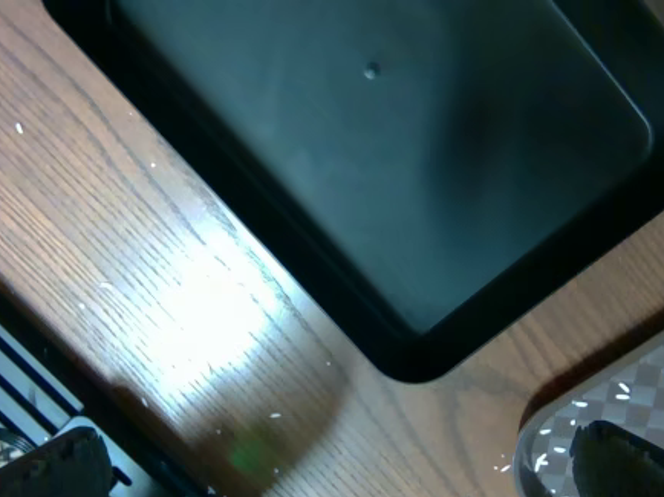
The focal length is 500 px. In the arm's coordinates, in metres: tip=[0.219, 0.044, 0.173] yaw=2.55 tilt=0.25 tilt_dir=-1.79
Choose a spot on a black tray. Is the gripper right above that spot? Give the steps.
Black tray: pixel (439, 144)
Going straight down, the gripper lands at: (365, 265)
Error right in the picture: about 0.036 m
Error up in the picture: about 0.064 m
Picture right, in the arm's axes = (cos(yaw), sin(yaw)) = (cos(2.55), sin(2.55)) = (-0.830, 0.558)
Picture up, in the arm's axes = (-sin(yaw), cos(yaw)) = (-0.558, -0.830)
Move = error right * picture right + error up * picture up = 0.036 * (-0.830, 0.558) + 0.064 * (-0.558, -0.830) = (-0.066, -0.033) m
New position = tip + move = (0.219, 0.044) + (-0.066, -0.033) = (0.153, 0.011) m
Length of the move = sqrt((-0.066)^2 + (-0.033)^2) = 0.074 m
Lined up (within 0.02 m)? 0.074 >= 0.02, so no
